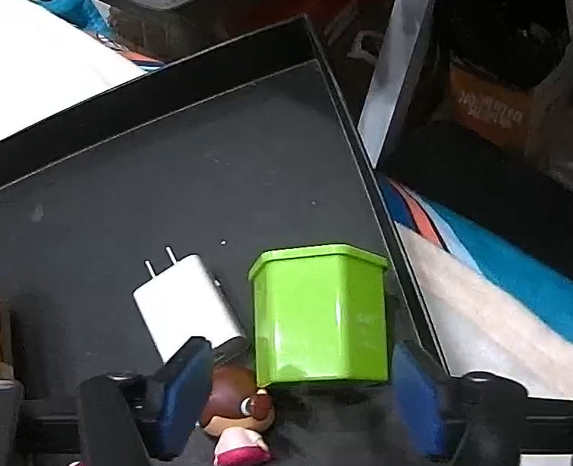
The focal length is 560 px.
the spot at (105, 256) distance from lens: 28.9 cm
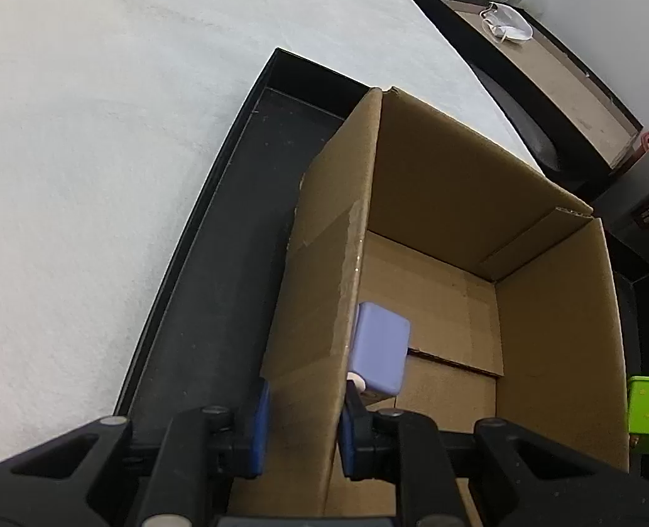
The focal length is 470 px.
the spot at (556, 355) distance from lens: 23.4 cm
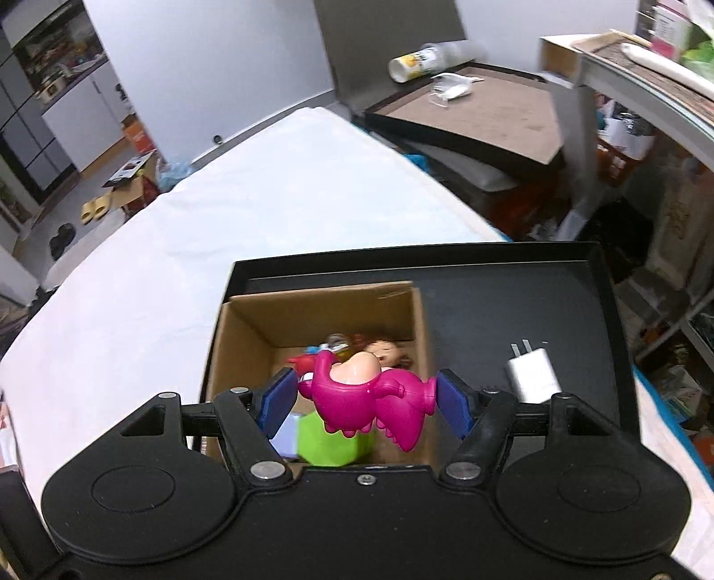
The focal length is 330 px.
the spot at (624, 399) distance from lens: 23.2 cm
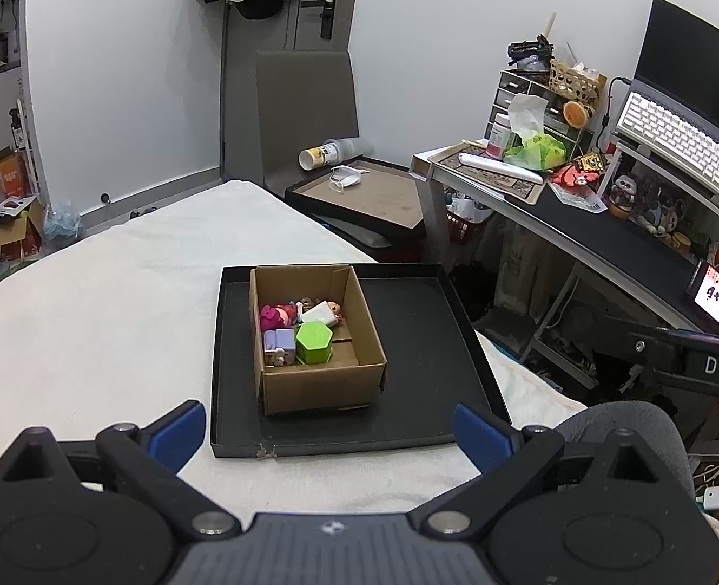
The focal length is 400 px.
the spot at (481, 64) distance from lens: 93.7 cm
